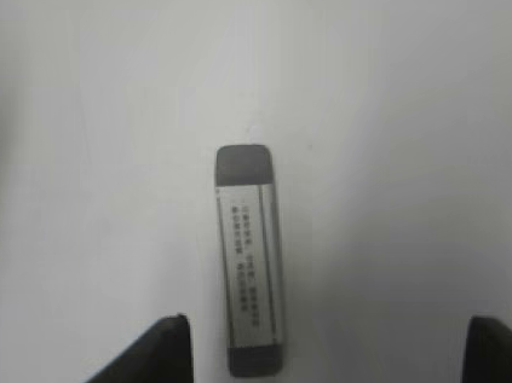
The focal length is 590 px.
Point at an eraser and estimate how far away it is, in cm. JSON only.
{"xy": [249, 261], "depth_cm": 16.6}
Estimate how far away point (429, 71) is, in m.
0.176
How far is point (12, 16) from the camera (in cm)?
17.4
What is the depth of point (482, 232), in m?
0.177
